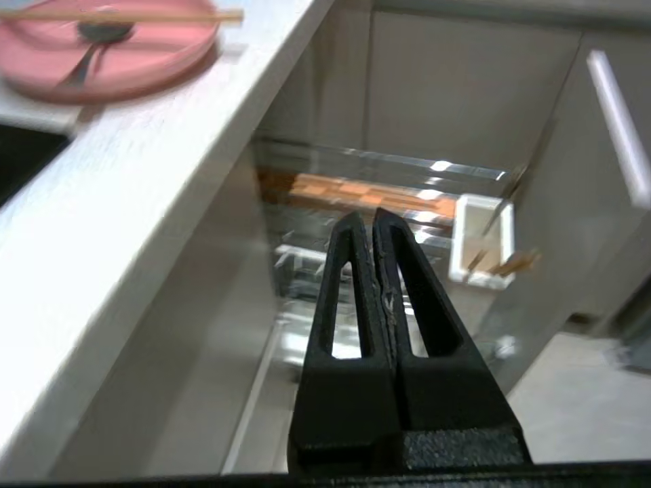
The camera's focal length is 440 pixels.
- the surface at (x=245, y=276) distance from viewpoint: 52.5 centimeters
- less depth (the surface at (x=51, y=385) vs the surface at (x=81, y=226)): the surface at (x=51, y=385)
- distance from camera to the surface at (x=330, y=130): 84.6 centimeters
